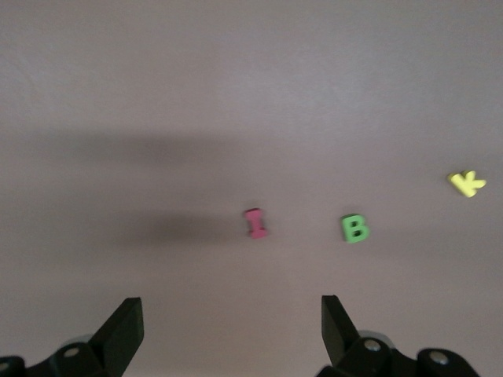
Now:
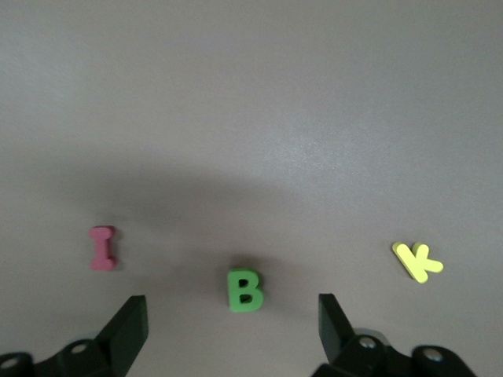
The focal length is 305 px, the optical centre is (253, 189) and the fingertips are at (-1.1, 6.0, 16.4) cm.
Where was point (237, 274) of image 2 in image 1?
[349, 219]
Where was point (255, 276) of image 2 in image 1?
[362, 217]
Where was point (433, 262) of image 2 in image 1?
[478, 181]
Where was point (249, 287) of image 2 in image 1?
[358, 225]
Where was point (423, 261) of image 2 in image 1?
[470, 183]
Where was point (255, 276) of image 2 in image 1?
[361, 218]
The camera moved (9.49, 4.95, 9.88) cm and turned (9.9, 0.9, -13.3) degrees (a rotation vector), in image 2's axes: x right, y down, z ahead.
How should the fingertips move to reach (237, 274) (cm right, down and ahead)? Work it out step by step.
Match in image 1: (349, 219)
Lens distortion: small
Without the rotation = (349, 219) rotated by (-9.9, -0.9, 13.3) degrees = (331, 295)
Parallax in x = 331 - 237 = 94 px
Pixels from centre = 331 - 253 = 78 px
Depth = (focal length · move right - pixels from centre · move ahead) / parallax = (305 · 9.49 - 78 · 9.88) / 94 = (2894.45 - 770.64) / 94 = 2123.81 / 94 = 22.6 cm
Right of the camera = (x - centre x) · depth / focal length = (237 - 253) · 22.6 / 305 = -1.2 cm
Down from the camera = (y - centre y) · depth / focal length = (274 - 189) · 22.6 / 305 = 6.3 cm
From the fingertips = (right, down, depth) - fingertips = (-1.2, 6.3, 22.6) - (-1.1, 6.0, 16.4) = (-0.1, 0.3, 6.2) cm
Is that point where the fingertips would close? no
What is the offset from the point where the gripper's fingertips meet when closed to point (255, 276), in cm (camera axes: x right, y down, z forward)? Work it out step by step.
Match in image 1: (362, 217)
Lens distortion: small
Without the rotation = (362, 217) rotated by (-9.9, -0.9, 13.3) degrees = (345, 296)
Parallax in x = 345 - 255 = 90 px
Pixels from centre = 345 - 253 = 92 px
Depth = (focal length · move right - pixels from centre · move ahead) / parallax = (305 · 9.49 - 92 · 9.88) / 90 = (2894.45 - 908.96) / 90 = 1985.49 / 90 = 22.1 cm
Right of the camera = (x - centre x) · depth / focal length = (255 - 253) · 22.1 / 305 = 0.1 cm
Down from the camera = (y - centre y) · depth / focal length = (276 - 189) · 22.1 / 305 = 6.3 cm
From the fingertips = (right, down, depth) - fingertips = (0.1, 6.3, 22.1) - (-1.1, 6.0, 16.4) = (1.2, 0.3, 5.7) cm
Is that point where the fingertips would close? no
